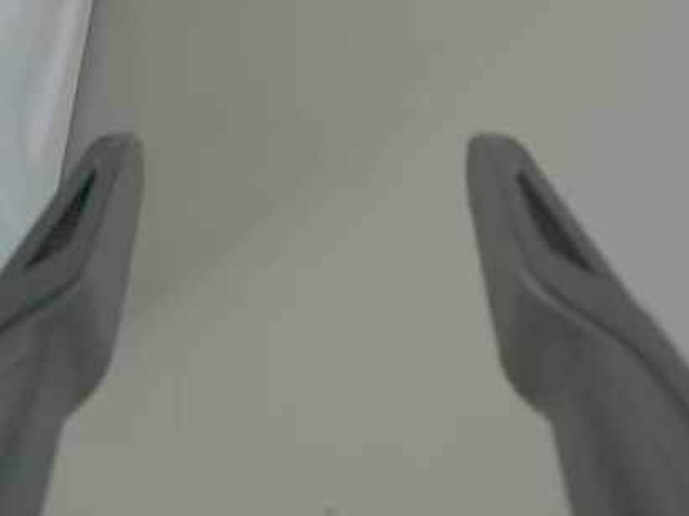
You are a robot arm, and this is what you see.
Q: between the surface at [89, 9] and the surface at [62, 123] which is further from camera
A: The surface at [89, 9]
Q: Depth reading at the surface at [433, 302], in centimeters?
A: 51.2cm
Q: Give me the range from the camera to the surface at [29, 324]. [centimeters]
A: 8.2cm
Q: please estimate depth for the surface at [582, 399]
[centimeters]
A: 8.4cm
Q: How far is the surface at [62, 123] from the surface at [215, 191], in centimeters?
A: 10.8cm
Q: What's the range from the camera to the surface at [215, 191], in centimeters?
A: 53.7cm
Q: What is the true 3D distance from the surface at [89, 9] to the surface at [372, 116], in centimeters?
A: 23.5cm
